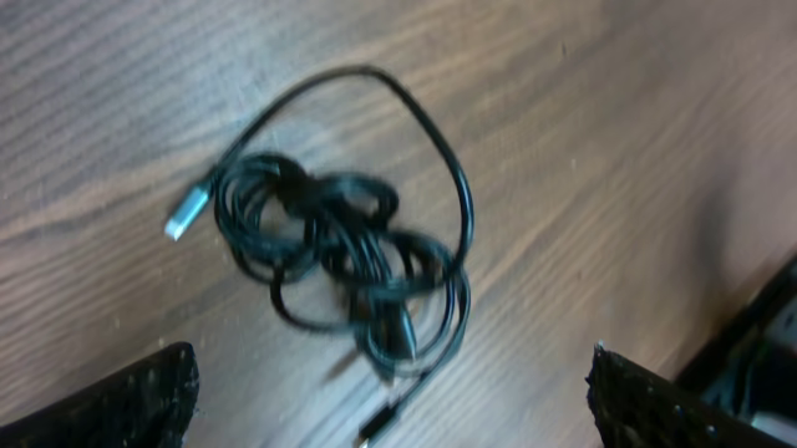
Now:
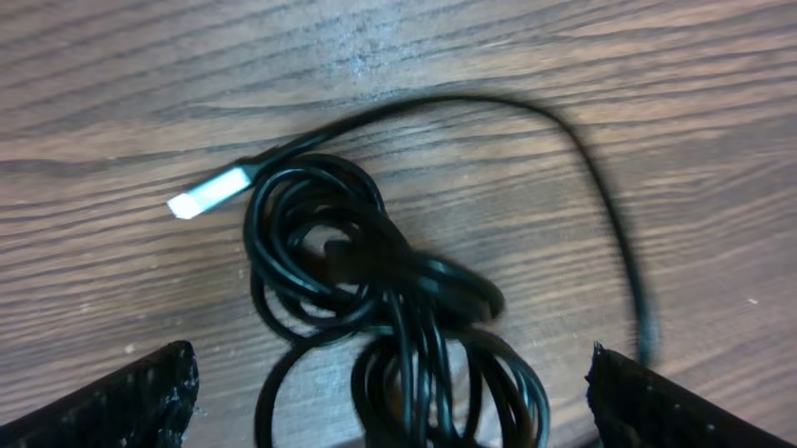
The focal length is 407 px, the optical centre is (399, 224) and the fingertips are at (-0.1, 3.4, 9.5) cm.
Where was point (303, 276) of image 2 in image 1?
[270, 240]
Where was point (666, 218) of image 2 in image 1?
[496, 124]
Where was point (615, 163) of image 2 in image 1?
[448, 100]
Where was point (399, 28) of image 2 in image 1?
[274, 57]
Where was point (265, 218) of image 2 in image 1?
[229, 211]
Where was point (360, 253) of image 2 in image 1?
[299, 191]
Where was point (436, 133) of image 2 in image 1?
[321, 116]
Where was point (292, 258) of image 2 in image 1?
[258, 231]
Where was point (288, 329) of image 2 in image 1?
[270, 282]
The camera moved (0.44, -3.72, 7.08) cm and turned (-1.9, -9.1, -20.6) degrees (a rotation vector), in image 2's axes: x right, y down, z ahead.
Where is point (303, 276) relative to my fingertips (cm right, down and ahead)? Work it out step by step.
Match in image 1: (270, 240)
Lens distortion: small
With the camera's turn undone = (270, 240) rotated by (1.9, 9.1, 20.6) degrees = (342, 193)
Disparity in y = 193 − 276 = -83 px
Pixels from centre = 193 − 224 = -31 px
Depth = (focal length × move down − pixels from centre × move ahead) ÷ disparity = (407 × (-3.72) − (-31) × 7.08) ÷ (-83) = (-1514.04 − (-219.48)) ÷ (-83) = -1294.56 ÷ (-83) = 15.6 cm
Right of the camera = (x − centre x) × depth ÷ focal length = (303 − 399) × 15.6 ÷ 407 = -3.7 cm
Down from the camera = (y − centre y) × depth ÷ focal length = (276 − 224) × 15.6 ÷ 407 = 2.0 cm
From the fingertips = (right, down, depth) − fingertips = (-3.7, 2.0, 15.6) − (-0.1, 3.4, 9.5) = (-3.6, -1.4, 6.1) cm
Between the fingers? no
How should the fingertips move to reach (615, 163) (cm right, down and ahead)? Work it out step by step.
Match in image 1: (448, 100)
Lens distortion: small
With the camera's turn undone = (448, 100) rotated by (1.9, 9.1, 20.6) degrees = (561, 118)
Disparity in x = 561 − 615 = -54 px
Pixels from centre = 561 − 399 = 162 px
Depth = (focal length × move right − pixels from centre × move ahead) ÷ disparity = (407 × 0.44 − 162 × 7.08) ÷ (-54) = (179.08 − 1146.96) ÷ (-54) = -967.88 ÷ (-54) = 17.9 cm
Right of the camera = (x − centre x) × depth ÷ focal length = (615 − 399) × 17.9 ÷ 407 = 9.5 cm
Down from the camera = (y − centre y) × depth ÷ focal length = (163 − 224) × 17.9 ÷ 407 = -2.7 cm
From the fingertips = (right, down, depth) − fingertips = (9.5, -2.7, 17.9) − (-0.1, 3.4, 9.5) = (9.6, -6.1, 8.4) cm
Between the fingers? no
